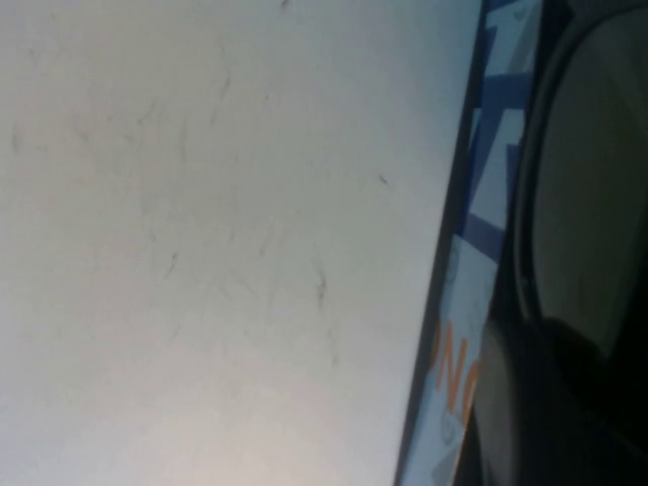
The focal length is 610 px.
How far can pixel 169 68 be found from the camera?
0.152 meters

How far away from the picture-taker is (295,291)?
168 millimetres

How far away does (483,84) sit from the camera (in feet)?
0.507

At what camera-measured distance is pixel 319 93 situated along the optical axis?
157 millimetres

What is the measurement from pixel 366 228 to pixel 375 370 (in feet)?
0.134

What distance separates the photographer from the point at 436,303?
170 mm

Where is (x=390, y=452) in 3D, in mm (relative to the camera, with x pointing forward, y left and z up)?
(182, -20, -58)

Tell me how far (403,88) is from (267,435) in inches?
4.07

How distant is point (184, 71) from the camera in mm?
153

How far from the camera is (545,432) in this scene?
0.201 feet

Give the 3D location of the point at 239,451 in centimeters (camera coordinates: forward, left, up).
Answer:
(17.8, 2.4, -5.6)

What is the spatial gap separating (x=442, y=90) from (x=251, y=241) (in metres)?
0.063

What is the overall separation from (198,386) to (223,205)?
5.2cm

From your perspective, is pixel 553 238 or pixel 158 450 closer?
pixel 553 238

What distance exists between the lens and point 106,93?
0.152 metres

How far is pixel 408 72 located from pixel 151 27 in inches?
2.53

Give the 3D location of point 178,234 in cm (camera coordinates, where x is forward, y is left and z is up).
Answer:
(16.1, 3.8, 0.6)

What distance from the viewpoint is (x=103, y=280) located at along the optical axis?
163 mm

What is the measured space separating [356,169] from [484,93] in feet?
0.120

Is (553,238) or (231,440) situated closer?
(553,238)
